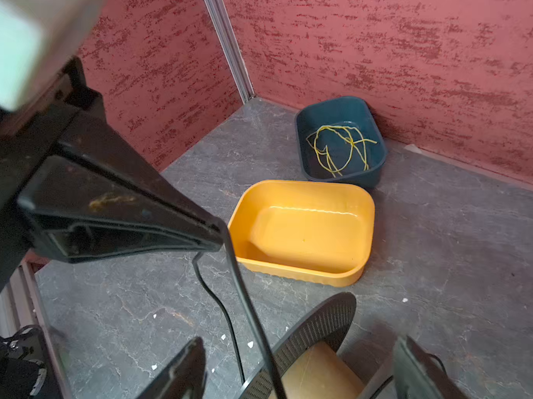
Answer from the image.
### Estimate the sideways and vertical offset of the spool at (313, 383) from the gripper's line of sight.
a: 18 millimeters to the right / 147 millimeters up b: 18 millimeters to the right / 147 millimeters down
b

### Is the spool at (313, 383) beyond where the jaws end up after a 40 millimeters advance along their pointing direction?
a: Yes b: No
a

